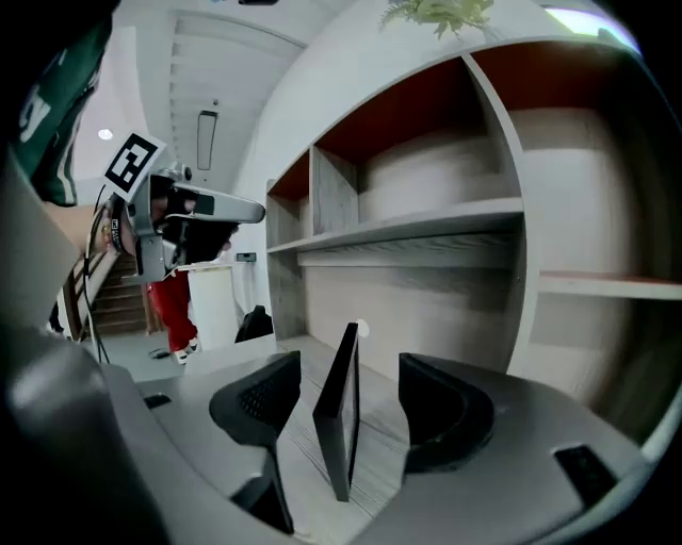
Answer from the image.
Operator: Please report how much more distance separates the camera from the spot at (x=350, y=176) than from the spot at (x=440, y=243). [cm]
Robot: 13.9
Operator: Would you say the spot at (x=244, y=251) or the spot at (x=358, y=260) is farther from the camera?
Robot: spot at (x=244, y=251)
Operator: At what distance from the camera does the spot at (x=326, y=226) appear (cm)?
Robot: 34.4
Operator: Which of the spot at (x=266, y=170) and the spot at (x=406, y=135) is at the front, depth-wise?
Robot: spot at (x=406, y=135)
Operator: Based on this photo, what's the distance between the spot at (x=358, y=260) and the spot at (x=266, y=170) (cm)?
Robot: 114.0
